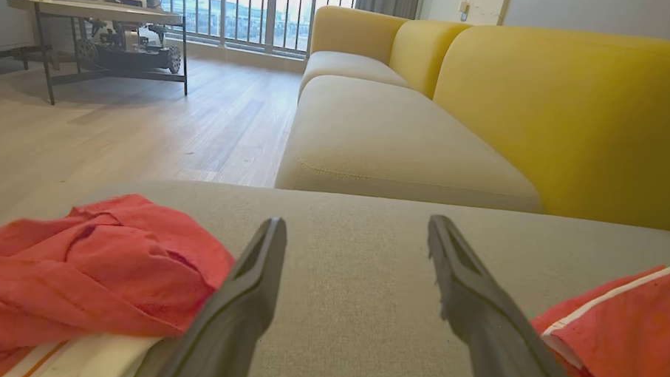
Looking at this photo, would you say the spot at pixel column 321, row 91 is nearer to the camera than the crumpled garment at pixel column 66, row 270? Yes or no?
no

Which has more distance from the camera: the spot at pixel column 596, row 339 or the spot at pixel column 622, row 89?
spot at pixel column 622, row 89

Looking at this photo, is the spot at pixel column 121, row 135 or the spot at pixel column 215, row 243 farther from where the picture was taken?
spot at pixel column 121, row 135

